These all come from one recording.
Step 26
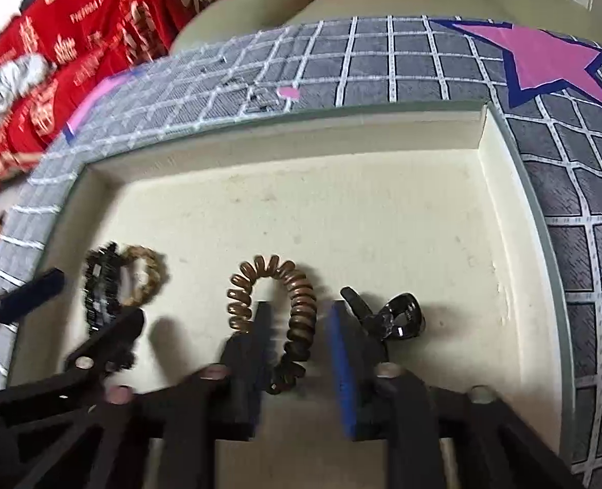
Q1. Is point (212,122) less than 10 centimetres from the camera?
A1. No.

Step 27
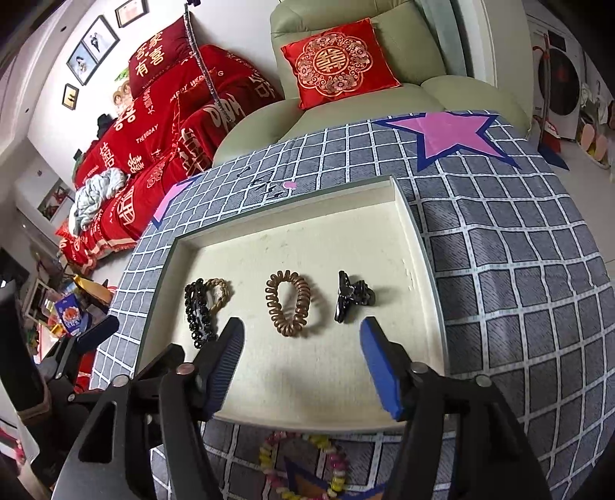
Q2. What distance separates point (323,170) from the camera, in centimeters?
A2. 31.0 centimetres.

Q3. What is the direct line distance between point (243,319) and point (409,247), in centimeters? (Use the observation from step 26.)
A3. 8.4 centimetres.

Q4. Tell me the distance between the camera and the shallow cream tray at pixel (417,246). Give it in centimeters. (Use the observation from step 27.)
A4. 17.0 centimetres.

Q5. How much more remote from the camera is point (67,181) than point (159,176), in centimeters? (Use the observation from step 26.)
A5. 5.8 centimetres.

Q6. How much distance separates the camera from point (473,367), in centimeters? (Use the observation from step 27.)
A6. 12.5 centimetres.

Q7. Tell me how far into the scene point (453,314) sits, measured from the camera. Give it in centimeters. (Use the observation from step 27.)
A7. 15.3 centimetres.

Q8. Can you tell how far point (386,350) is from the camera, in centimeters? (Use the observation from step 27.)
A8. 8.1 centimetres.

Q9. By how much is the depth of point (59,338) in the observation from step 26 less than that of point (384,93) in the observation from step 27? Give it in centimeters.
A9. 46.2 centimetres.

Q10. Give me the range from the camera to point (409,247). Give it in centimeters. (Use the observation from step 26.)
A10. 14.6 centimetres.

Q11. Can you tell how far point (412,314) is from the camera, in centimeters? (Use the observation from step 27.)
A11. 16.7 centimetres.

